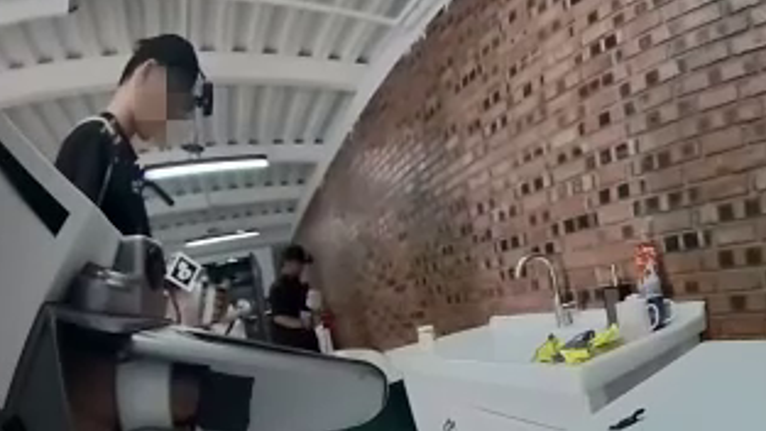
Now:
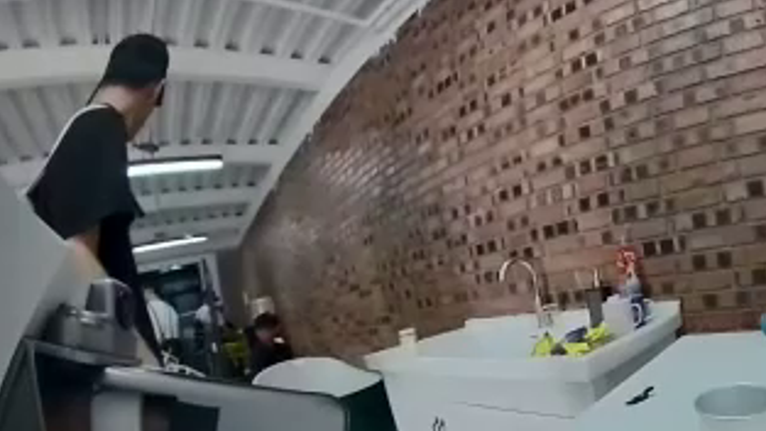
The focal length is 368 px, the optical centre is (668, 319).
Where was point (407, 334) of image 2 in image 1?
[425, 331]
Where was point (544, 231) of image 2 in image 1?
[565, 225]
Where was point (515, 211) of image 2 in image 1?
[536, 205]
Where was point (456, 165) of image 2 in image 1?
[481, 159]
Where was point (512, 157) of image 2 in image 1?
[533, 149]
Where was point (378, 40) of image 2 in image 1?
[408, 38]
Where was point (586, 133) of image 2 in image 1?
[606, 120]
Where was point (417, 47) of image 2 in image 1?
[444, 42]
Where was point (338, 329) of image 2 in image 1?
[378, 322]
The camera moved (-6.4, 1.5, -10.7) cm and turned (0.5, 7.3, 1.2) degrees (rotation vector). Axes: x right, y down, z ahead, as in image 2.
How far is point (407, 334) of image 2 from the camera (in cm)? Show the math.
In image 1: (425, 331)
Lens distortion: too large to triangulate
Estimated depth ≈ 112.9 cm
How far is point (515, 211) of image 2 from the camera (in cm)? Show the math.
In image 1: (536, 205)
Lens distortion: too large to triangulate
Estimated depth ≈ 129.7 cm
